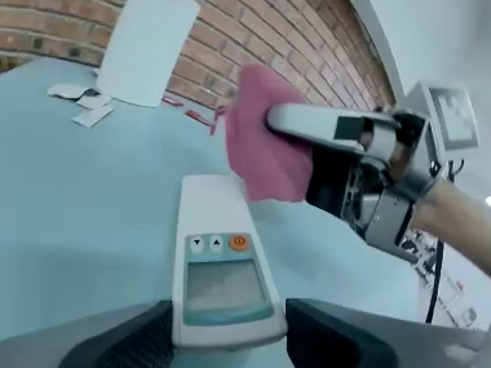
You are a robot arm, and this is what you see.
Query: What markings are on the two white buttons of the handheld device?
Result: One has a triangle pointing down and the other has a triangle pointing up.
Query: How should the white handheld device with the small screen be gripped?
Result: Hold it gently by its long sides, keeping clear of the buttons and screen.
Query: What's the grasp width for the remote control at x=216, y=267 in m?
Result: 0.051
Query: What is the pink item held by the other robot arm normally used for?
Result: Wiping or cleaning surfaces
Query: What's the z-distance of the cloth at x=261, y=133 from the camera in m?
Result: 0.163
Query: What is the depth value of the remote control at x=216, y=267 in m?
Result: 0.101
